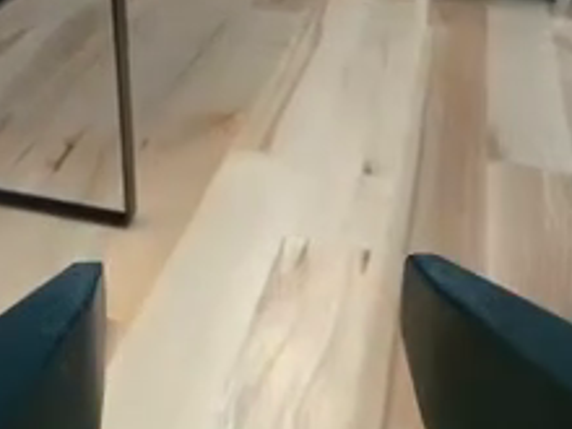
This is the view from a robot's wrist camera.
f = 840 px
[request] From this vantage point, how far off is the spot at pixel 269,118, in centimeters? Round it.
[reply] 48 cm
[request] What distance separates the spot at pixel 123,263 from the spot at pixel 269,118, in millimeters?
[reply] 157 mm
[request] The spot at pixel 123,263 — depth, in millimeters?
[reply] 358 mm
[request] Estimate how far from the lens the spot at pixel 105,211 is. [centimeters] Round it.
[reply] 38 cm
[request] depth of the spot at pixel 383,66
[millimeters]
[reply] 553 mm
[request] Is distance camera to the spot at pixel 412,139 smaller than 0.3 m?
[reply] no
